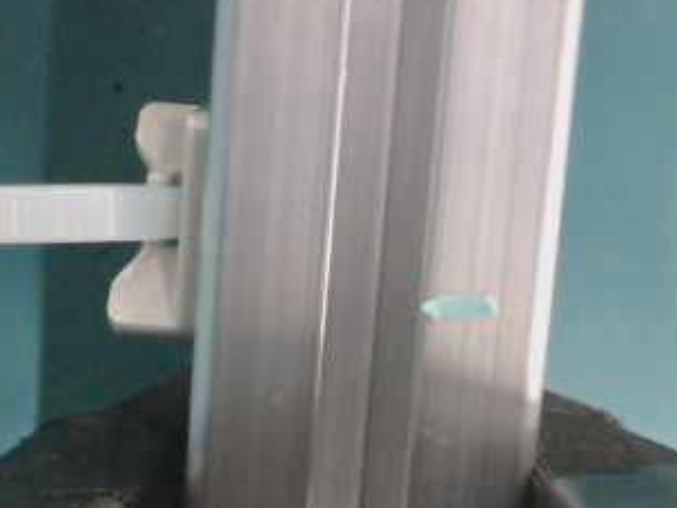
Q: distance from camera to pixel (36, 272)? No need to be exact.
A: 157 mm
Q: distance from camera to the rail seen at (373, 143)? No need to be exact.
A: 112 mm
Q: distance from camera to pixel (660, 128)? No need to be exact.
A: 159 mm
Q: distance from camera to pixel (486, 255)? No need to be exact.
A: 113 mm
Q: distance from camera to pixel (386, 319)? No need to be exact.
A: 113 mm
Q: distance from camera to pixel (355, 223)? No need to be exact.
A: 112 mm
